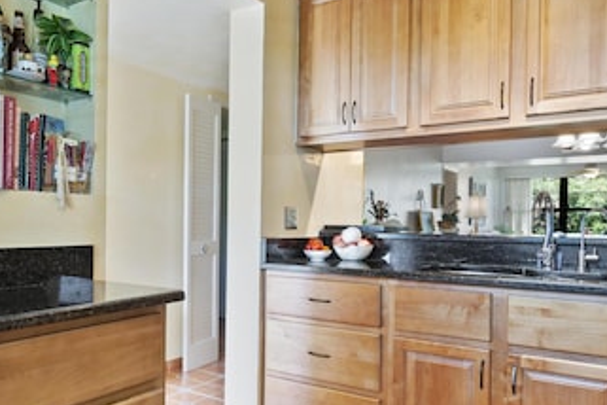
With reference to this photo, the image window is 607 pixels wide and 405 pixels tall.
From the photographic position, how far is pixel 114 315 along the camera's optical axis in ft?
4.35

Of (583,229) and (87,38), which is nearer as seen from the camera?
(87,38)

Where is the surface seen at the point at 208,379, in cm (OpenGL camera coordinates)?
(-69, -128, -385)

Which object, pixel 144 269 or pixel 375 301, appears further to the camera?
pixel 144 269

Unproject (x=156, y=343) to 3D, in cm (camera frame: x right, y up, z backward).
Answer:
(-41, -39, -145)

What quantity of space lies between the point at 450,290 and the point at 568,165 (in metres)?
0.88

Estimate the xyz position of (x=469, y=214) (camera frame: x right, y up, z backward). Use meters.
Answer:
(0.80, -0.07, -2.83)

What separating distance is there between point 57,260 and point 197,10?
1.98 metres

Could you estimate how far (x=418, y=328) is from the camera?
7.52 feet

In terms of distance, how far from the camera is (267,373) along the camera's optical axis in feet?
8.65

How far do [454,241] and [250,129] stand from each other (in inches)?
44.7

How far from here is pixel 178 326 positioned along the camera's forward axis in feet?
13.1

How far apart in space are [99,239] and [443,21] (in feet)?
5.81

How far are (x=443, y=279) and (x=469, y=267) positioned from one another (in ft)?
1.63

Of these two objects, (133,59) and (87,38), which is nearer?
(87,38)

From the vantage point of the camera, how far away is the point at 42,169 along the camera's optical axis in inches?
64.4

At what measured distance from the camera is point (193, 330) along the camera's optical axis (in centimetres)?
411

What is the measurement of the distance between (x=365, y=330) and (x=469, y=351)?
1.40 feet

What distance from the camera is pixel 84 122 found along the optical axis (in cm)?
178

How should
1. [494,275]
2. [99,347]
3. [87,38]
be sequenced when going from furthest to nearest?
1. [494,275]
2. [87,38]
3. [99,347]

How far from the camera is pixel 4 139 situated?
1518 mm

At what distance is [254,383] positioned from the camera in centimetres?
266

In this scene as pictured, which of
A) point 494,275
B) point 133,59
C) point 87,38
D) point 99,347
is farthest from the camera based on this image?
point 133,59
